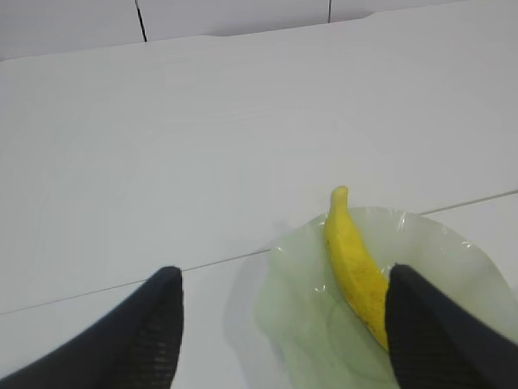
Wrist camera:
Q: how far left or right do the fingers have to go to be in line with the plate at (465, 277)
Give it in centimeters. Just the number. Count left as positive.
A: -17.0
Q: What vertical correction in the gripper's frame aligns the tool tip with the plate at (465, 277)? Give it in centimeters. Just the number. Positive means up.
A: -14.8
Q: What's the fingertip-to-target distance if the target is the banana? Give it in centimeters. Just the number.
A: 28.9
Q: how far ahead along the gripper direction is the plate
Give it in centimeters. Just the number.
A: 23.6
